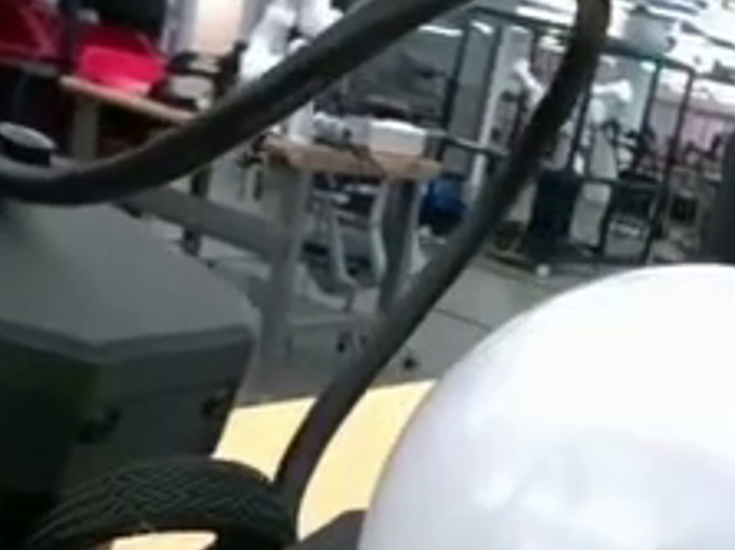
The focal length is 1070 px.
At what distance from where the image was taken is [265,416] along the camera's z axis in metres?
1.280

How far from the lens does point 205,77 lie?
12.672ft

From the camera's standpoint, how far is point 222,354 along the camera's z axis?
197 mm

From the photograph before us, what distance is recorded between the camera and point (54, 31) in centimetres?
398.9

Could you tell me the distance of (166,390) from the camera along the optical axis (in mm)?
190

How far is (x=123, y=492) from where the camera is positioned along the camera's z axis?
185mm

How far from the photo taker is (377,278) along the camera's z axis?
402.1 centimetres

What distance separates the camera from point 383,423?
4.322ft

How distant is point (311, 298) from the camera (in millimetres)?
3895
